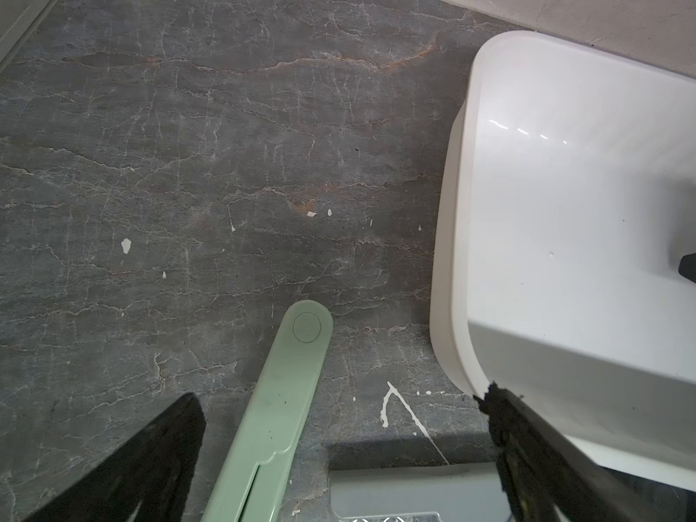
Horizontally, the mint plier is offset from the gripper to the left.
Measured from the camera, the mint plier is 16 centimetres away.
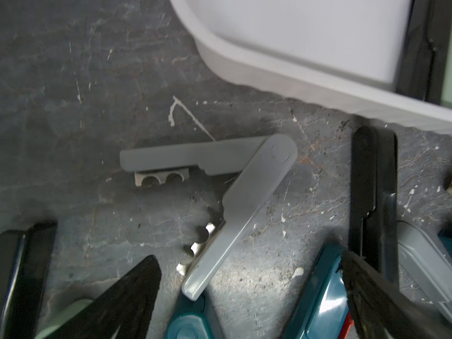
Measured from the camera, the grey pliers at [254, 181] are 15 centimetres away.
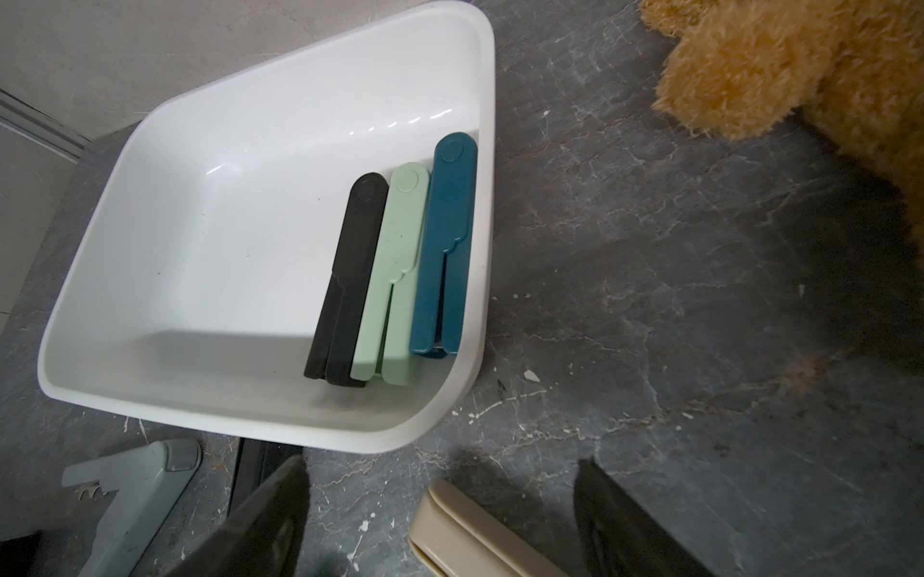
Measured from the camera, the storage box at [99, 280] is 27 centimetres away.
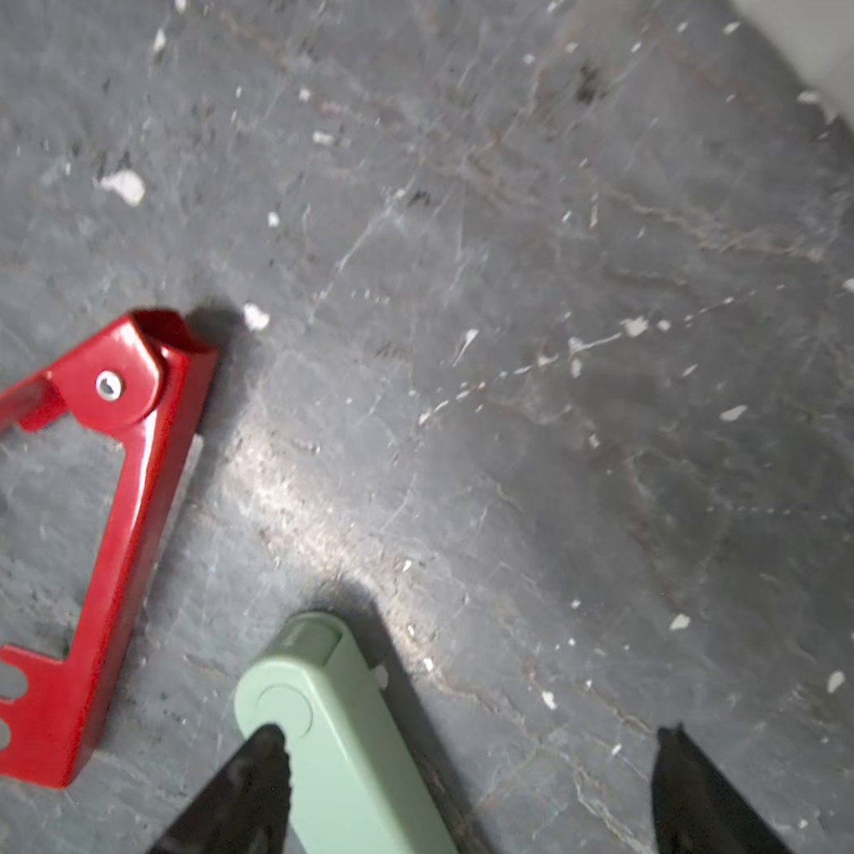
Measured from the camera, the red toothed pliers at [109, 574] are 16 centimetres away.
